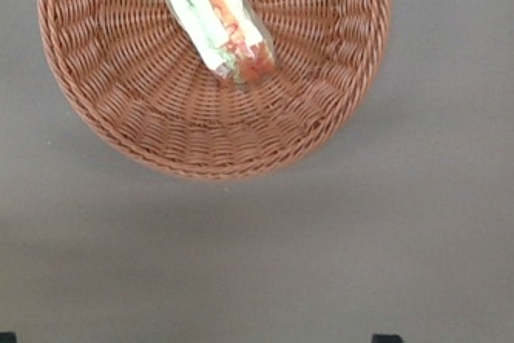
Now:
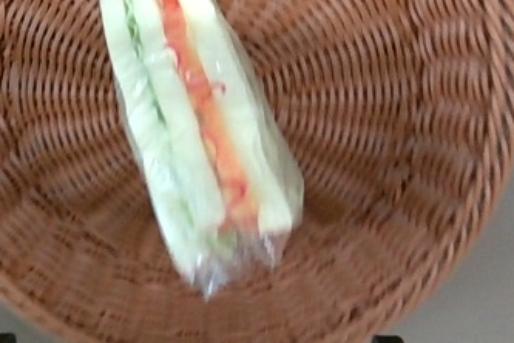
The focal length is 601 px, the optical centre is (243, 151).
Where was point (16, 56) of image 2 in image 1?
[101, 1]
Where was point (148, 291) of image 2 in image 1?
[193, 136]
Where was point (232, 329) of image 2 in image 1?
[246, 149]
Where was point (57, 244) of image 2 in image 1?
[136, 113]
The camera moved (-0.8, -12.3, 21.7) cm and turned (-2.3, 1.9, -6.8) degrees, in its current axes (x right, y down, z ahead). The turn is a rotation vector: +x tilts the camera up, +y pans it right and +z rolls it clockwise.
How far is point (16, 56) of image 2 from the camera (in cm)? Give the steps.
Same point in image 1: (101, 1)
Lens distortion: small
With the camera's turn undone = (101, 1) rotated by (2.3, -1.9, 6.8) degrees = (99, -44)
Shift in y = -44 - 56 = -100 px
Pixels from centre = -44 - 151 = -195 px
Depth = (focal length · move down - pixels from centre · move ahead) / shift = (601 · (-12.3) - (-195) · 21.7) / (-100) = (-7392.3 - (-4231.5)) / (-100) = -3160.8 / (-100) = 31.6 cm
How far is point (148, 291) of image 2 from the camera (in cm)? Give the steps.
Same point in image 1: (193, 136)
Lens distortion: small
With the camera's turn undone = (193, 136) rotated by (2.3, -1.9, 6.8) degrees = (176, 105)
Shift in y = 105 - 291 = -186 px
Pixels from centre = 105 - 151 = -46 px
Depth = (focal length · move down - pixels from centre · move ahead) / shift = (601 · (-12.3) - (-46) · 21.7) / (-186) = (-7392.3 - (-998.2)) / (-186) = -6394.1 / (-186) = 34.4 cm
